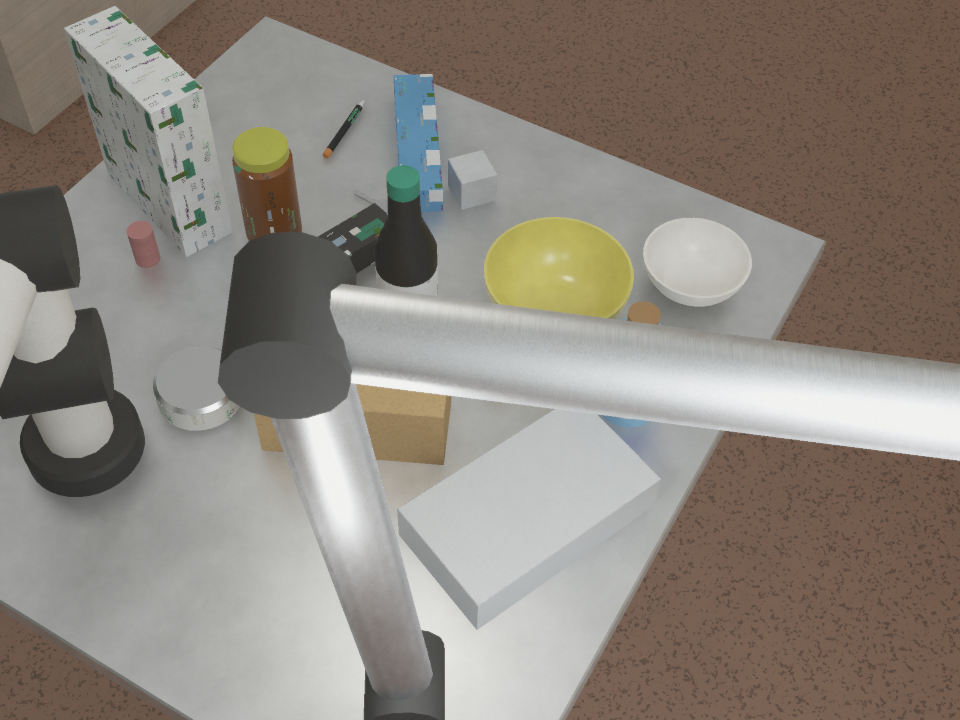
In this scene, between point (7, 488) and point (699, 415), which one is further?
point (7, 488)

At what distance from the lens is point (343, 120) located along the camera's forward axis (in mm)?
1468

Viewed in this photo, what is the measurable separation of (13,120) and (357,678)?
183.4 cm

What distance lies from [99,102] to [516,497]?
0.616m

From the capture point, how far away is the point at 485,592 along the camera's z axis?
103.6cm

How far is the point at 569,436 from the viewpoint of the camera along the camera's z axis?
1135 millimetres

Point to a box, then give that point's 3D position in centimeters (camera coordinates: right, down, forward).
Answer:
(151, 128), at (-32.1, -22.6, 118.4)

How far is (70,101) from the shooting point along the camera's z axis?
8.278 feet

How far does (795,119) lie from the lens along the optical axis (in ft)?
8.378

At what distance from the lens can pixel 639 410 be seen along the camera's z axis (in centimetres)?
52.0

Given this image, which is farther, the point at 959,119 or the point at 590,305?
the point at 959,119

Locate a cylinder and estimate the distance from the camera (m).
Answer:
[143,244], 1.288 m

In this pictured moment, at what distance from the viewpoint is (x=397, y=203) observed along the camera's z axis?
1.090m

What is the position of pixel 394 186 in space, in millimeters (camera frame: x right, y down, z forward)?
(-76, -154, 1074)

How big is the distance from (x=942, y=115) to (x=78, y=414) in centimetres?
208.4

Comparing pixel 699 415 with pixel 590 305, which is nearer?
pixel 699 415

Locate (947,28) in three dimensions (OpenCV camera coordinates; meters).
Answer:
(1.063, -0.754, 2.753)

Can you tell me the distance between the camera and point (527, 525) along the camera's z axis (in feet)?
3.532

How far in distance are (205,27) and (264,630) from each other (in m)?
1.952
